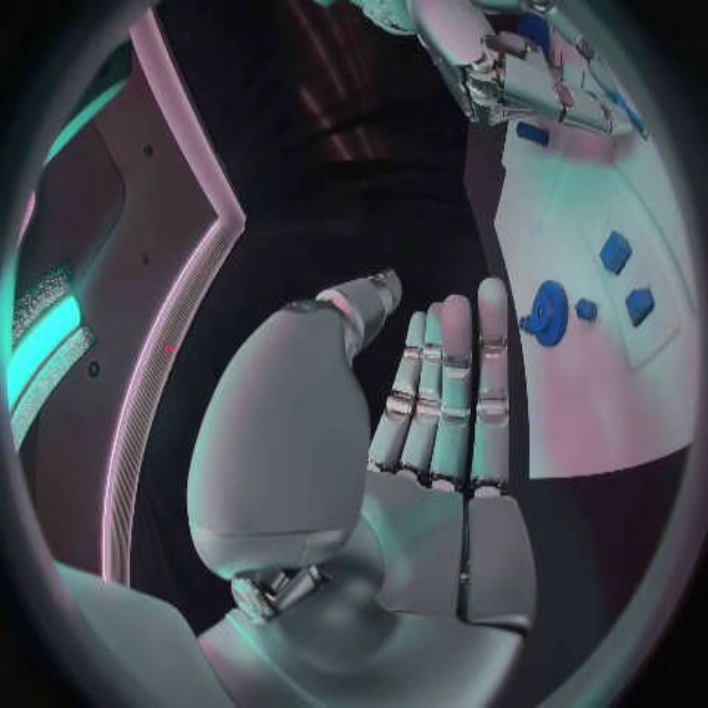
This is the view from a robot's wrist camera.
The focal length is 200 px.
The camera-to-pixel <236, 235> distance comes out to 117.4 centimeters.
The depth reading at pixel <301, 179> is 92.2 centimeters.
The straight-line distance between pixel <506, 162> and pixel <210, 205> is 148.8 centimeters.
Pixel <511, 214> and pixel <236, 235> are 152.7 centimeters apart.
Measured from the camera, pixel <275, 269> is 97.3 centimeters away.
